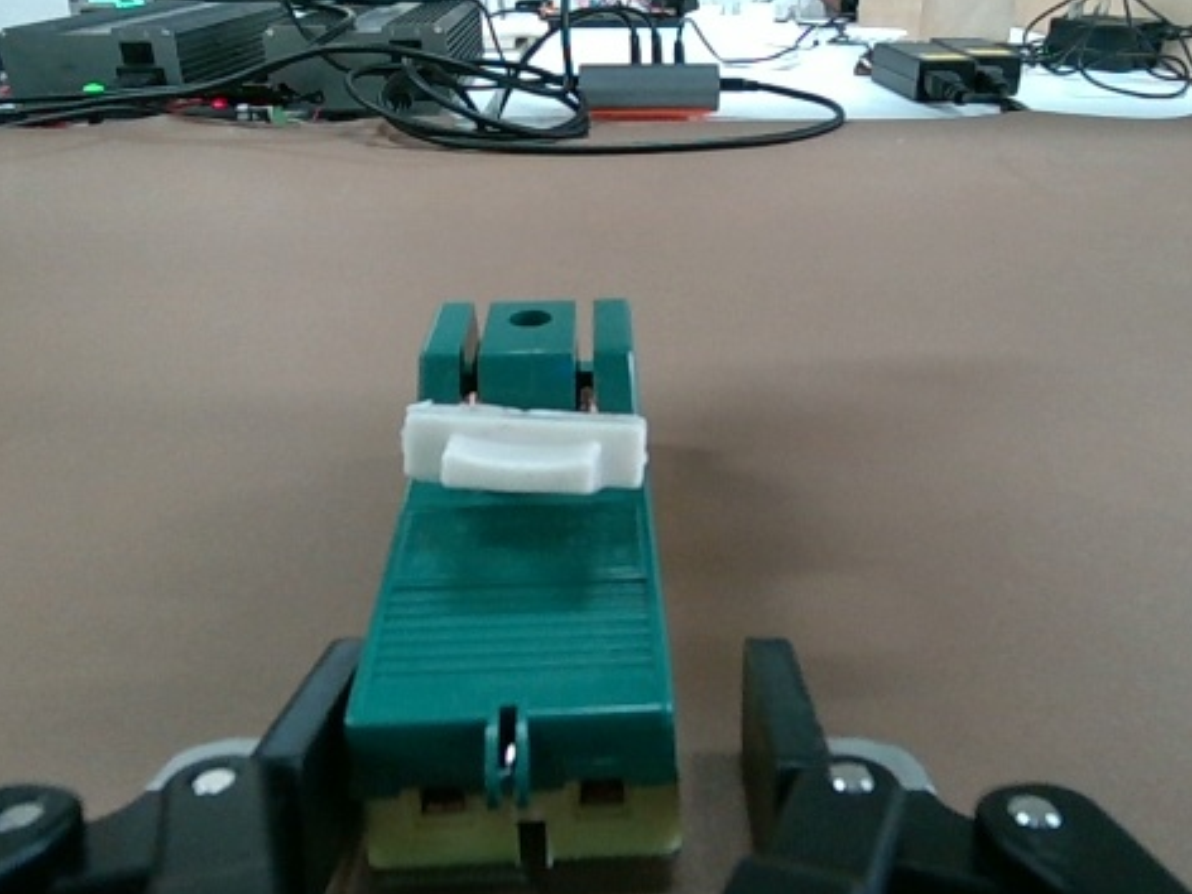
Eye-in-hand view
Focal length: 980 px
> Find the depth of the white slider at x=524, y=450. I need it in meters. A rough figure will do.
around 0.15 m
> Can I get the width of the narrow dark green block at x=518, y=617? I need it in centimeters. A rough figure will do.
around 4 cm
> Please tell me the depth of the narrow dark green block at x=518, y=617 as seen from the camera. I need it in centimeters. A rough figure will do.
around 14 cm
